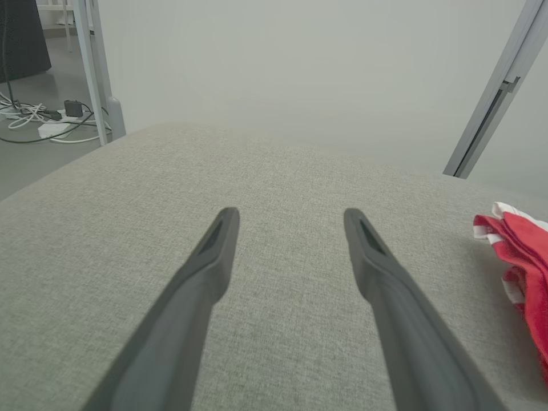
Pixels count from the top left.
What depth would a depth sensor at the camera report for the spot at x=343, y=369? ~17.2cm
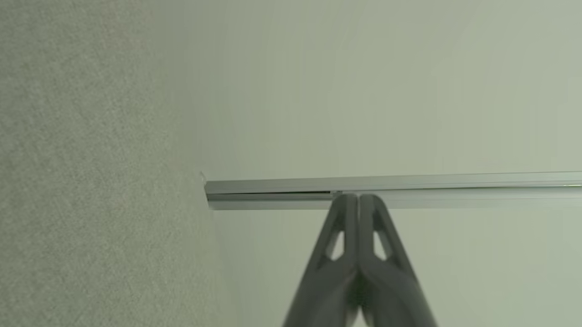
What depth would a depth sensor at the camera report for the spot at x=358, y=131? ~72.0cm
